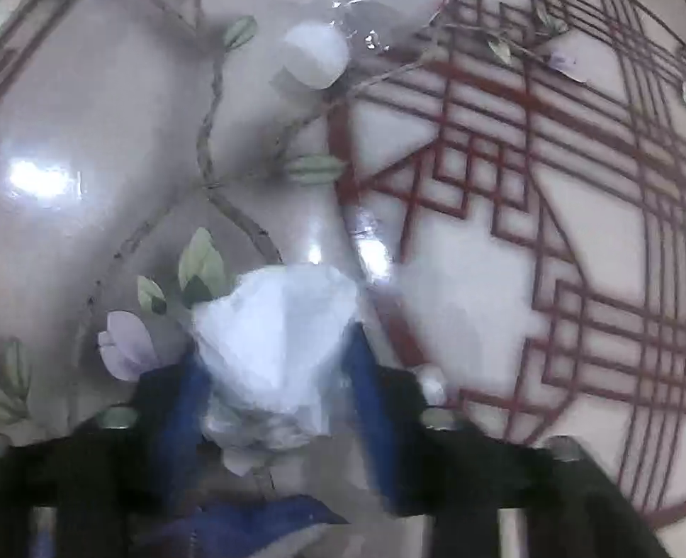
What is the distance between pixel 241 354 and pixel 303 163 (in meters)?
0.107

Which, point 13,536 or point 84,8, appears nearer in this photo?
point 13,536

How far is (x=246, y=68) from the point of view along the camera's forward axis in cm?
20.0

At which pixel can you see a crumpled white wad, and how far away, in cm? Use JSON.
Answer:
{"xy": [276, 341], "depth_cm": 11.5}

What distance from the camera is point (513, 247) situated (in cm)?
19.3

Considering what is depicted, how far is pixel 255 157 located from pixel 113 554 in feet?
0.556

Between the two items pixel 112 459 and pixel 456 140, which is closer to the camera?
pixel 112 459

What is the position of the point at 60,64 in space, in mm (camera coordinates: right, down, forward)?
(-159, -121, 188)

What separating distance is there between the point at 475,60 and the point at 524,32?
0.191 feet

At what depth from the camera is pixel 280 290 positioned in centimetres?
12.4

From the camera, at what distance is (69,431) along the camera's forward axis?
0.478 feet

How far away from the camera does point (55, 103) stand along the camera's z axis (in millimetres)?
181

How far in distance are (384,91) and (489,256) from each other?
97mm

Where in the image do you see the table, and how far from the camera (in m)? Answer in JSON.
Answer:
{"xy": [489, 249], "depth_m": 0.191}

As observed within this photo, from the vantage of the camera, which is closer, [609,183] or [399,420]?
[399,420]

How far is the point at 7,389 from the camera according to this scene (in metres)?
0.144

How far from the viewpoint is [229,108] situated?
19.2 centimetres

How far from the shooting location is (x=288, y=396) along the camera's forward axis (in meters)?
0.110

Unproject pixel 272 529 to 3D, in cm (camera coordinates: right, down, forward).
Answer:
(-2.3, 9.9, 14.9)
